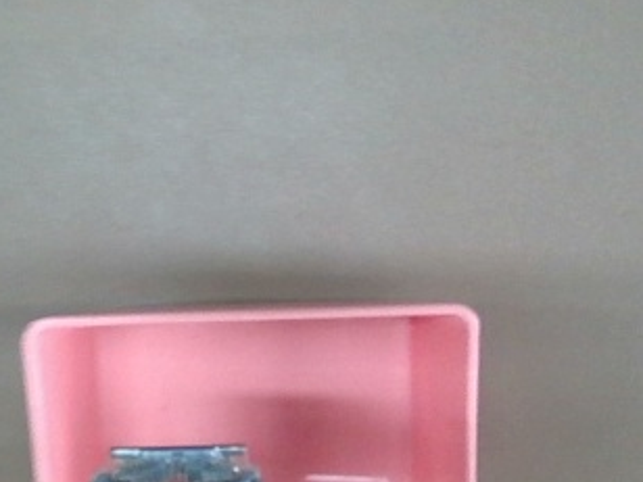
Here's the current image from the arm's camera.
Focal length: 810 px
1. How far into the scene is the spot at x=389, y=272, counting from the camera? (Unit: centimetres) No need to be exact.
32cm.
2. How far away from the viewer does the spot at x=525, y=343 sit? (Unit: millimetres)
331mm.
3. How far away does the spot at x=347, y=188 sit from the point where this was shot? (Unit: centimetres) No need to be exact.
32cm.
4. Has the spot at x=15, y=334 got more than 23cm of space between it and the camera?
Yes.
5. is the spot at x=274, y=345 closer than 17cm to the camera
No.
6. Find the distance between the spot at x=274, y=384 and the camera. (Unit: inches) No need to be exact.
13in.
